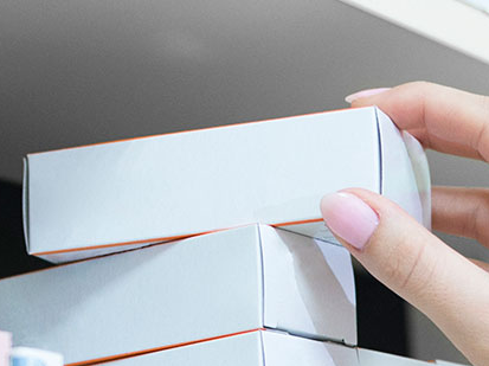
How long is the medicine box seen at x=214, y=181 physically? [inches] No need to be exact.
5 inches

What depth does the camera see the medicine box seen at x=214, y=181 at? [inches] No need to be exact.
34 inches

